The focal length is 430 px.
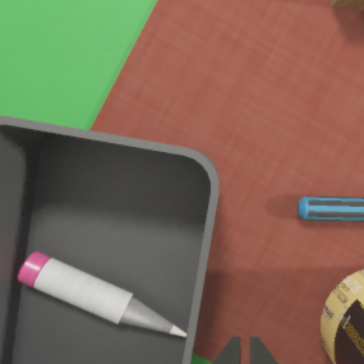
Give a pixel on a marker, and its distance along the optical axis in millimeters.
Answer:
(91, 294), 255 millimeters

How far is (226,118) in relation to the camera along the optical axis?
0.263 meters

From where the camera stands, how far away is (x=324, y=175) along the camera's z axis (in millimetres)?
260

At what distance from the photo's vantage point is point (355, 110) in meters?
0.256

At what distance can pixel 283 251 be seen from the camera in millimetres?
265

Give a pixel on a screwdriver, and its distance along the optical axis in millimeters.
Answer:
[363,209], 245 millimeters

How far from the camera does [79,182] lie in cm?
27.0

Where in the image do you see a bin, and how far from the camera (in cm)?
(39, 352), 27.8 cm
